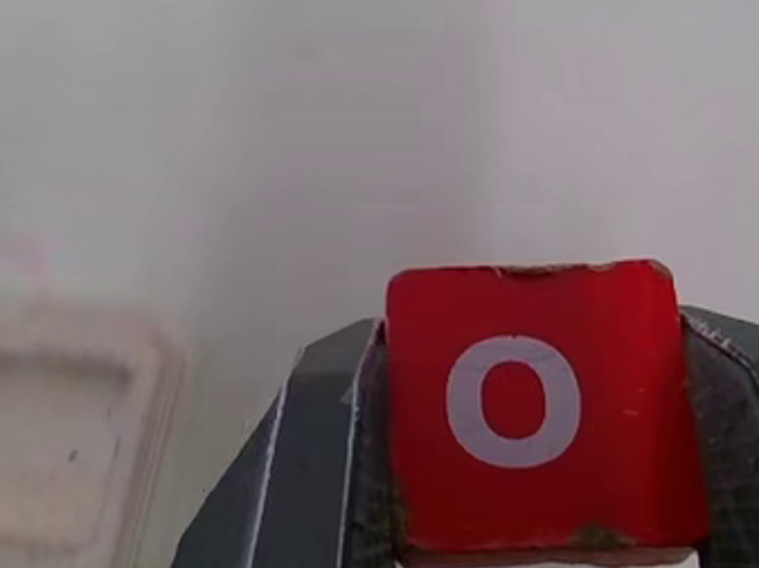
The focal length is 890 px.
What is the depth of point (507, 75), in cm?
16.6
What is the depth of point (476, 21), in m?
0.171
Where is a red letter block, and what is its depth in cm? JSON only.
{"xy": [543, 429], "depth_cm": 9.3}
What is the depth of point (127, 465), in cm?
15.1
